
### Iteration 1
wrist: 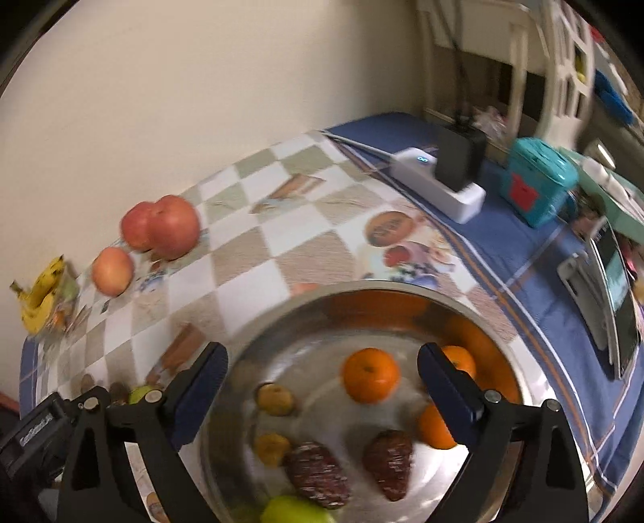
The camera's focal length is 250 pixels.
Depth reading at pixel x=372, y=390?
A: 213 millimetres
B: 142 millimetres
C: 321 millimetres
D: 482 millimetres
B
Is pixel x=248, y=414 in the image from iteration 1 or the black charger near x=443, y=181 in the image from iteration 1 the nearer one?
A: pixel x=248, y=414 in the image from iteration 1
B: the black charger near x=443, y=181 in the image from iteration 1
A
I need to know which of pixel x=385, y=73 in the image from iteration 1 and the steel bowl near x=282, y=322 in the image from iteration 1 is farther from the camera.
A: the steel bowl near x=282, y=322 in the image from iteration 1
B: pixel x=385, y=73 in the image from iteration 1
B

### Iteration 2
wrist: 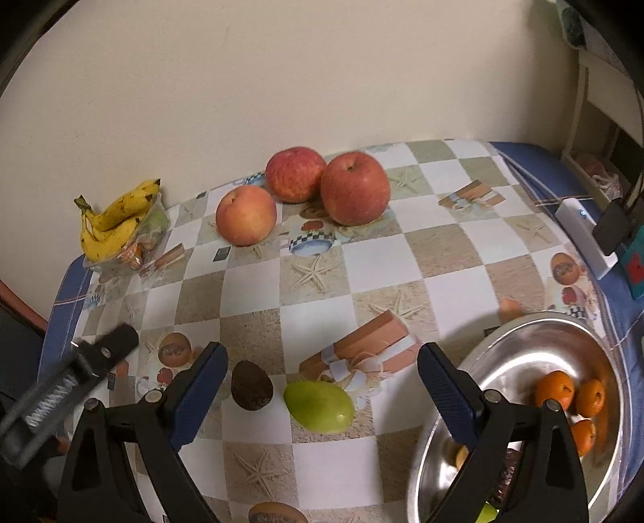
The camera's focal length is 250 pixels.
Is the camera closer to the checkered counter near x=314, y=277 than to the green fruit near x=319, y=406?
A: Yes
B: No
B
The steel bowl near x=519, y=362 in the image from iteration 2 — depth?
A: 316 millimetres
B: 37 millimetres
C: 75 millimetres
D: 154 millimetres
D
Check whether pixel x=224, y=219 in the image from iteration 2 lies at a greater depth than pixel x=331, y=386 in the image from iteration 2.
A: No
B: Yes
B

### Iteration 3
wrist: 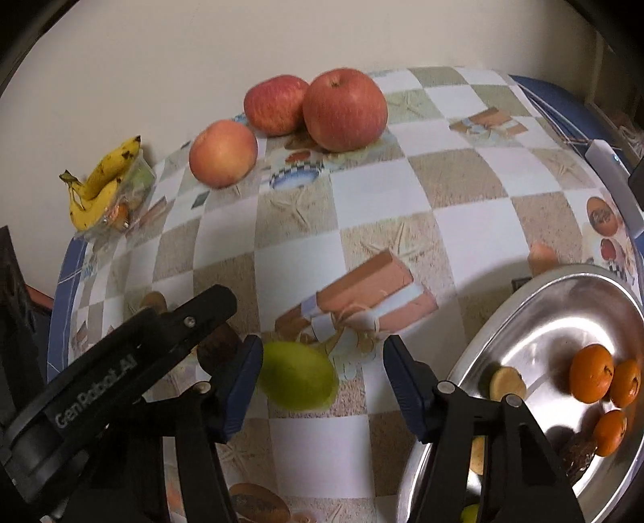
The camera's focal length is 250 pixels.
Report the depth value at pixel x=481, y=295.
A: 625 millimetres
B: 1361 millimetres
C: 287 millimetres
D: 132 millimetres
D
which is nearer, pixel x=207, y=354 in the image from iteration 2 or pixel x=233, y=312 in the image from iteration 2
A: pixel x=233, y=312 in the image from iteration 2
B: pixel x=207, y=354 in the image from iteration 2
B
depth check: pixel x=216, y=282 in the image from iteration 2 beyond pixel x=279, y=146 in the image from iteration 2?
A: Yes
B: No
B

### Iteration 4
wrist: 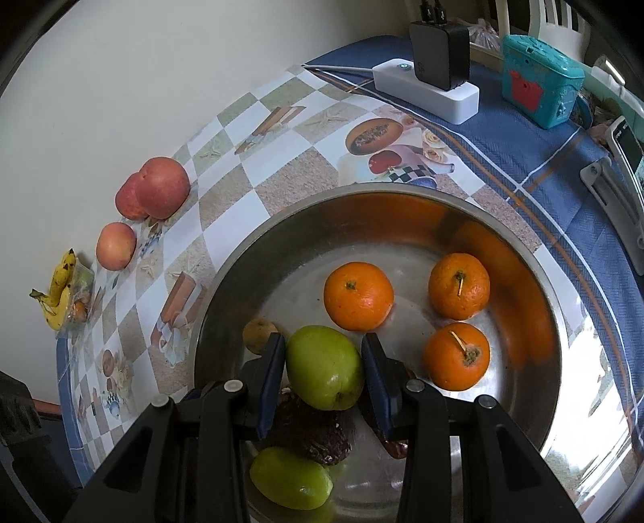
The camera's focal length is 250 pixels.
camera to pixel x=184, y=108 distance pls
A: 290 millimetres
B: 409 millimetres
A
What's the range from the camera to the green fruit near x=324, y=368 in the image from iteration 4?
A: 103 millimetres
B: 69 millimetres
A
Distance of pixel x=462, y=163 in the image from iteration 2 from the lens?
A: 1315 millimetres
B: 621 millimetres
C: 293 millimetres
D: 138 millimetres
C
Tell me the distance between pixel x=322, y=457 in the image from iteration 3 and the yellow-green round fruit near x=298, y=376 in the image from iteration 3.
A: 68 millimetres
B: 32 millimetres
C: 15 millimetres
A
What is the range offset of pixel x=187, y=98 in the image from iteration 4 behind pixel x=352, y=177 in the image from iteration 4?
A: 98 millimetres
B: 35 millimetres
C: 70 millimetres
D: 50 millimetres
A
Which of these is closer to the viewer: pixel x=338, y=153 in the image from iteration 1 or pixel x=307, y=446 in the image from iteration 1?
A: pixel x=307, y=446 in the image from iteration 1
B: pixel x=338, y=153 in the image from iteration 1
A
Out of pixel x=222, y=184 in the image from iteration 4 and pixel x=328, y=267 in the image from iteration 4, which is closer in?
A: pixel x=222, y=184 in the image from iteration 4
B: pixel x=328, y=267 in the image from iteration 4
B
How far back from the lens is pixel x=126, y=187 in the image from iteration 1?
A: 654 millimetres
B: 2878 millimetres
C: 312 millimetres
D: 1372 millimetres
C
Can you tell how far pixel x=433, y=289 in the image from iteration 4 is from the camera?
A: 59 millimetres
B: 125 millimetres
B
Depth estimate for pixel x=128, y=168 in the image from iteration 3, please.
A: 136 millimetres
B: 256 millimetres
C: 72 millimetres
B
